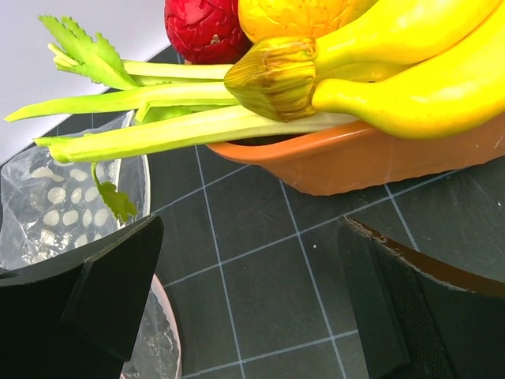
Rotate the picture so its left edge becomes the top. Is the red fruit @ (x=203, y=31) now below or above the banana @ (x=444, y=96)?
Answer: above
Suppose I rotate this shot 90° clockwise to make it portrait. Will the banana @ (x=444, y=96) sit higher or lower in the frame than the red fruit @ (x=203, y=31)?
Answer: lower
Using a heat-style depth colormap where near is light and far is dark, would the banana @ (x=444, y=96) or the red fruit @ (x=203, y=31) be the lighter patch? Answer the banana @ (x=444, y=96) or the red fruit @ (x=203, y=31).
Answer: the banana
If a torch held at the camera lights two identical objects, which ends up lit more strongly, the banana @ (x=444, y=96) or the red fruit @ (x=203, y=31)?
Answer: the banana
